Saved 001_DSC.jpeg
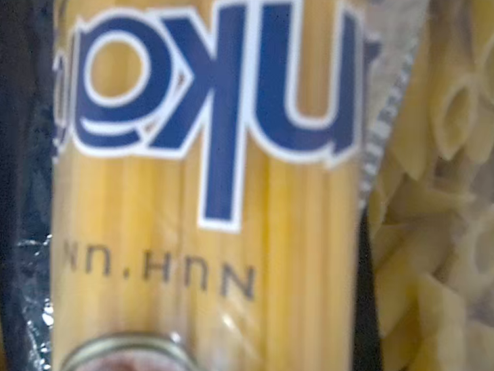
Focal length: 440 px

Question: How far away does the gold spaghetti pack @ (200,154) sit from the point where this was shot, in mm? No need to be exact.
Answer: 52

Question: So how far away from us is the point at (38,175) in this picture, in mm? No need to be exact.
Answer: 112

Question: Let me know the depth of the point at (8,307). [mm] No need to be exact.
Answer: 115

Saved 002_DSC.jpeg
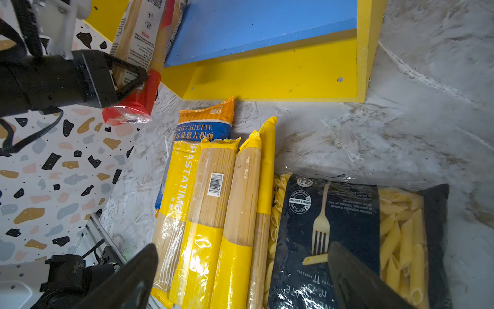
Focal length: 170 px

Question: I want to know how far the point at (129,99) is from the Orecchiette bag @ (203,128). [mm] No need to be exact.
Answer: 150

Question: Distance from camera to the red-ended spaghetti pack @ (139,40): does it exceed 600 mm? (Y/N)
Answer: N

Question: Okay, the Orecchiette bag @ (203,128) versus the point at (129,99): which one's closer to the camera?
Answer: point at (129,99)

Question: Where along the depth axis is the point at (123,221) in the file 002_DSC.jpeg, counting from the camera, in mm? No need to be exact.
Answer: 522

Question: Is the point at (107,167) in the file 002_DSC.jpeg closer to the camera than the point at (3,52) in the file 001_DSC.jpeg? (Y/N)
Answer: N

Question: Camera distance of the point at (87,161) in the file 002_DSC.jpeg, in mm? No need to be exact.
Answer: 615

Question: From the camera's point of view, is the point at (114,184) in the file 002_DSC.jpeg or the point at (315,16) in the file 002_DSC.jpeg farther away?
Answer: point at (114,184) in the file 002_DSC.jpeg

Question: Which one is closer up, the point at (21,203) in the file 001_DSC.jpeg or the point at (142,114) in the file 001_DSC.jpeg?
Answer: point at (142,114) in the file 001_DSC.jpeg

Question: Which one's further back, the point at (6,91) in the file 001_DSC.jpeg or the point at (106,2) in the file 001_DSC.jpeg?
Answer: point at (6,91) in the file 001_DSC.jpeg

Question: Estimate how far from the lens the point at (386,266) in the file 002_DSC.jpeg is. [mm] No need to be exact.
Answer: 166

